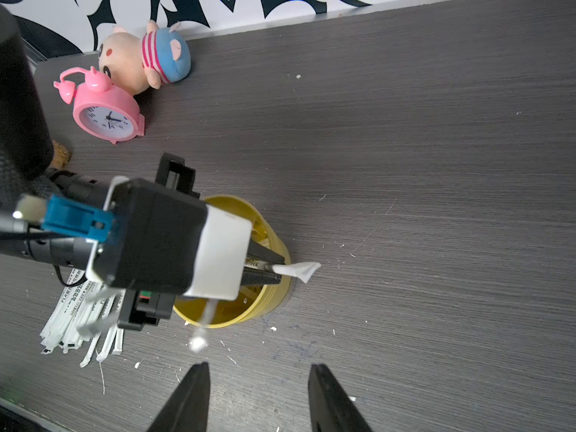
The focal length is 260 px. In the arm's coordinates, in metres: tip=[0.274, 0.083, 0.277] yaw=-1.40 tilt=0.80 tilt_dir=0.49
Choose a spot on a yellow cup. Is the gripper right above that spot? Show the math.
Yellow cup: pixel (257, 300)
Spot straight below the gripper: (326, 330)
Offset right in the picture ≈ -0.046 m
Offset up in the picture ≈ 0.030 m
Picture right, in the arm's axes = (cos(yaw), sin(yaw)) = (cos(-1.40), sin(-1.40)) = (0.170, -0.985)
Picture up, in the arm's axes = (-sin(yaw), cos(yaw)) = (0.985, 0.170)
Move = offset right * picture right + offset up * picture up = -0.046 * (0.170, -0.985) + 0.030 * (0.985, 0.170) = (0.022, 0.050) m
Goal = tip + move = (0.274, 0.083) + (0.022, 0.050) = (0.296, 0.133) m
Distance to move = sqrt(0.022^2 + 0.050^2) = 0.055 m
Lined up (within 0.02 m)? 0.055 >= 0.02, so no
